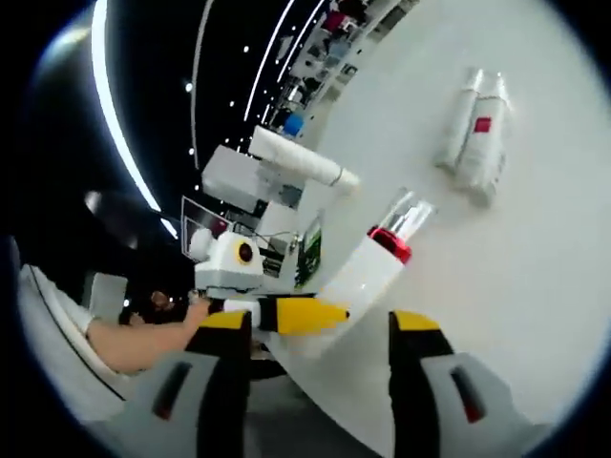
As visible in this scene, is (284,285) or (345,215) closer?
(345,215)

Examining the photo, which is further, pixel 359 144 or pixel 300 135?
pixel 300 135

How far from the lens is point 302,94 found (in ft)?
14.21

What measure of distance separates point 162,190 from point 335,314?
409.5 cm

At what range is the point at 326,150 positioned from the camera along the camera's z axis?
63.8 cm

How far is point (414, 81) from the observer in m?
0.24

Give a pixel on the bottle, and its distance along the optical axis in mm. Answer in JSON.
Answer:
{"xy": [368, 277], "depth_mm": 127}

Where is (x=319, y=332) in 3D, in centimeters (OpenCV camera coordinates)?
(0.1, 7.5, 12.4)

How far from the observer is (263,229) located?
2.08 metres

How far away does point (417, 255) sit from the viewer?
15.6 cm

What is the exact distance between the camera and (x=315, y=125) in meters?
2.68

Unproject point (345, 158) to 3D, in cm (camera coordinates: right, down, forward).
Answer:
(6.1, -14.4, 42.2)

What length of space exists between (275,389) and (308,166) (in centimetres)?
38.3

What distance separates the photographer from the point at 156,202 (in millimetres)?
2241

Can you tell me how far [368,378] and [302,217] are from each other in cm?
48.8

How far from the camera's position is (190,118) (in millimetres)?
2720

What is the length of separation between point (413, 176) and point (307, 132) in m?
2.94

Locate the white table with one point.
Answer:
(535, 248)

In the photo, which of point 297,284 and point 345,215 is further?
point 297,284
